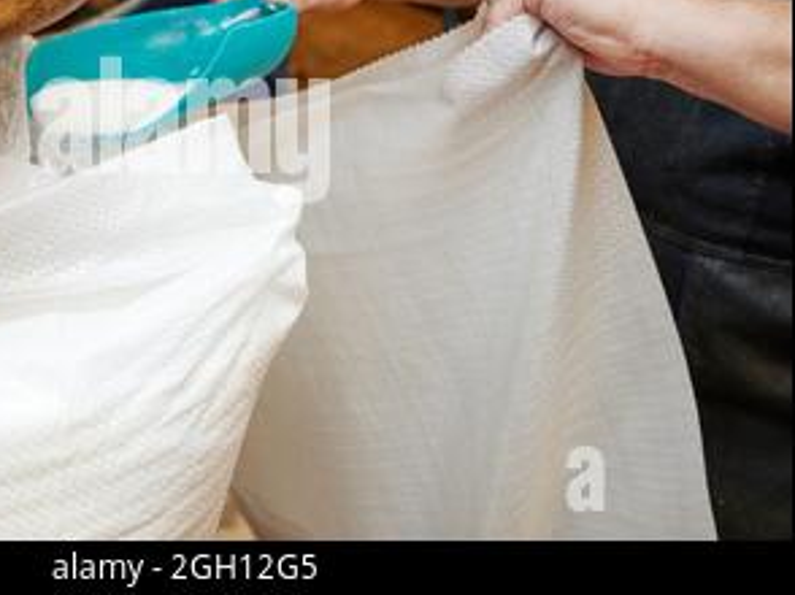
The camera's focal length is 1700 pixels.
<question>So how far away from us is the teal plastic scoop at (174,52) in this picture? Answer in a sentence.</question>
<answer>Seen from the camera, the teal plastic scoop at (174,52) lies at a depth of 105.7 centimeters.</answer>
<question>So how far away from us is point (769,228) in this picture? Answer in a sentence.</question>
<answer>Seen from the camera, point (769,228) lies at a depth of 113.7 centimeters.</answer>
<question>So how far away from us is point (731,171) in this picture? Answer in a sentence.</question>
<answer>Seen from the camera, point (731,171) lies at a depth of 114.3 centimeters.</answer>
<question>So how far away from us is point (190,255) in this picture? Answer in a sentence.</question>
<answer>Seen from the camera, point (190,255) lies at a depth of 97.1 centimeters.</answer>
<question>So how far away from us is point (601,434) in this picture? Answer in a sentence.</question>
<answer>Seen from the camera, point (601,434) lies at a depth of 117.6 centimeters.</answer>
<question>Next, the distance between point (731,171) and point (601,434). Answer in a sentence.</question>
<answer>The vector from point (731,171) to point (601,434) has a length of 20.1 centimeters.</answer>
